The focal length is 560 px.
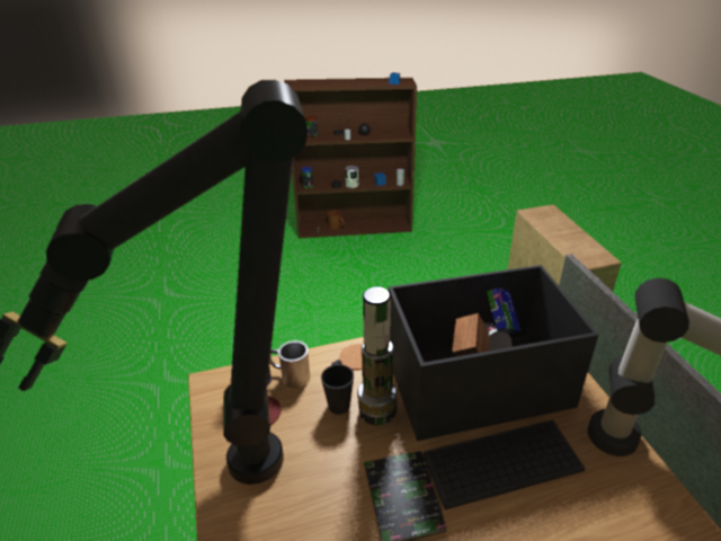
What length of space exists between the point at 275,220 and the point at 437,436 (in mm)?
630

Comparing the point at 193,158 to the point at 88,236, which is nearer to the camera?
the point at 193,158

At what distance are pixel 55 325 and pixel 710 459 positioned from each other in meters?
1.255

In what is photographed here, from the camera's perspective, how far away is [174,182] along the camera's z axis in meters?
0.801

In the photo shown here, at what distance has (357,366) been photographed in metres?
1.367

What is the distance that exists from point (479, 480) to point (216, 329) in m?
1.898

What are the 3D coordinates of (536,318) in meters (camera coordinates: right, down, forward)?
(0.439, 0.119, 1.372)

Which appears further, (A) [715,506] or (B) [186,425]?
(B) [186,425]

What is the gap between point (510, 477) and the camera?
108.5 cm

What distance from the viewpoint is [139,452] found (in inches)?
85.76

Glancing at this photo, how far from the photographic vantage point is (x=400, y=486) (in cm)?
108.7

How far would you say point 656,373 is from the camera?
123.9 cm

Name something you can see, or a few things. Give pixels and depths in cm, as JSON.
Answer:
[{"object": "box", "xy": [503, 311], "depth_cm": 119.5}, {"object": "can", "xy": [377, 373], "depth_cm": 114.7}, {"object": "block", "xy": [470, 336], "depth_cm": 116.3}, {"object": "mug", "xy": [293, 369], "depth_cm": 128.7}]

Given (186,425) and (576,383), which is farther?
(186,425)

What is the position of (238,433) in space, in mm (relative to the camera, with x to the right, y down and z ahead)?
(-219, 294, 1038)

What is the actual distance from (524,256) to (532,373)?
1.571m

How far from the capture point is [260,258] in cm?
85.7

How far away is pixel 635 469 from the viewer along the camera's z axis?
110.5 cm
